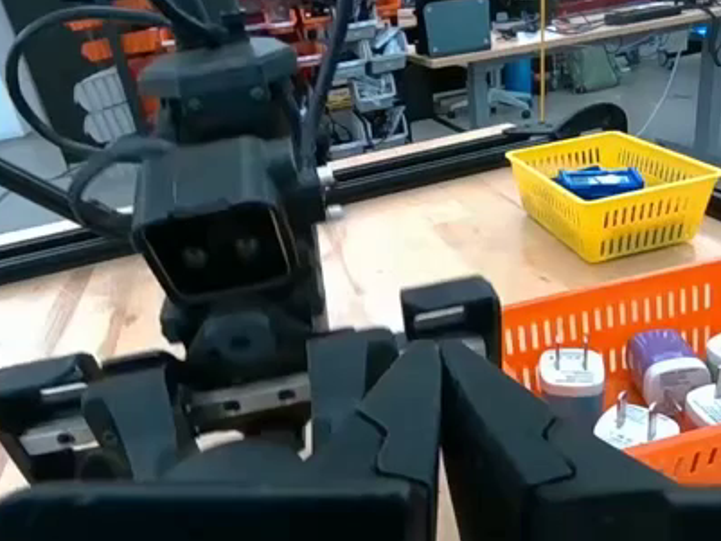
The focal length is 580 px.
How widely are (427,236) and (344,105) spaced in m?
1.684

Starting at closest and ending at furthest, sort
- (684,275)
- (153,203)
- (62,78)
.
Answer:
(153,203), (684,275), (62,78)

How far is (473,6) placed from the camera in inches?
76.40

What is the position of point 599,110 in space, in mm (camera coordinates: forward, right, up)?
(673, 280, 187)

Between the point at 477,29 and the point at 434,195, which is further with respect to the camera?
the point at 477,29

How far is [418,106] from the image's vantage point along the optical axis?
3415 millimetres

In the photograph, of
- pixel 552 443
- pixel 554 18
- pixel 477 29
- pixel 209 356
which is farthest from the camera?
pixel 554 18

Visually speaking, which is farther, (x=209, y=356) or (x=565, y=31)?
(x=565, y=31)

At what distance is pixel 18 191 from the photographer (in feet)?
1.858

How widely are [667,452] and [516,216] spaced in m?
0.352

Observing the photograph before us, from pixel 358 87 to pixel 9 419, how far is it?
200.6cm

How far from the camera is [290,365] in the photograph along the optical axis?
214mm

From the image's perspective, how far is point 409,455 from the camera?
64 millimetres

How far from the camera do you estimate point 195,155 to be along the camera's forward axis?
19.2cm

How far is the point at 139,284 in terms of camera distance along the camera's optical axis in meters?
0.540

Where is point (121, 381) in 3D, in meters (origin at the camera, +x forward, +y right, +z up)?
(0.190, -0.077, -0.036)

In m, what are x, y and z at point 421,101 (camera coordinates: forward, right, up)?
(3.411, 0.361, 0.992)

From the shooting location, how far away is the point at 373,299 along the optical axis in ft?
1.472

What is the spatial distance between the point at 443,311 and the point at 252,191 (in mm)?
75

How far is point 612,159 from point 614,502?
54.9 centimetres

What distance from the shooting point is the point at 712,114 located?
8.620 ft

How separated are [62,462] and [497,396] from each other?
7.27 inches

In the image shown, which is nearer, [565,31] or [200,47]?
[200,47]
